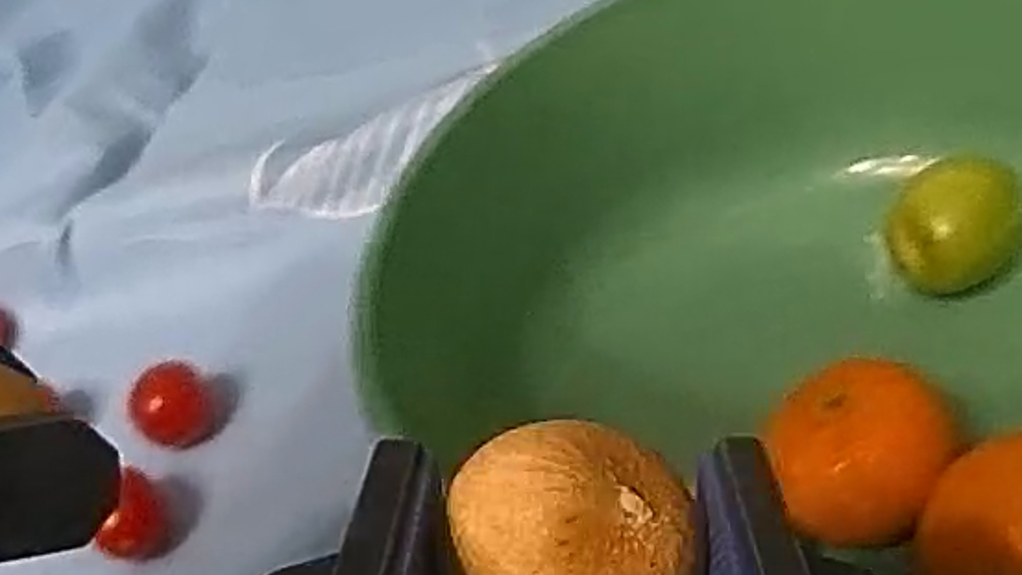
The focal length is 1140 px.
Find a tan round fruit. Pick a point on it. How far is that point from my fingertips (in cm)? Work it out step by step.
Where the fingertips would meet: at (580, 493), depth ~ 12.9 cm
Tan round fruit: at (573, 540), depth ~ 10.4 cm
Forward = object depth - fingertip depth = 10.4 - 12.9 = -2.5 cm
Right of the fingertips ~ -0.1 cm
Down from the fingertips ~ -0.2 cm
Straight-line distance = sqrt(forward**2 + right**2 + down**2) = sqrt((-2.5)**2 + (-0.1)**2 + (-0.2)**2) = 2.5 cm
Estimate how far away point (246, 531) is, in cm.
29.7
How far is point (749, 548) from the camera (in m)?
0.10
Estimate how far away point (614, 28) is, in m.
0.30
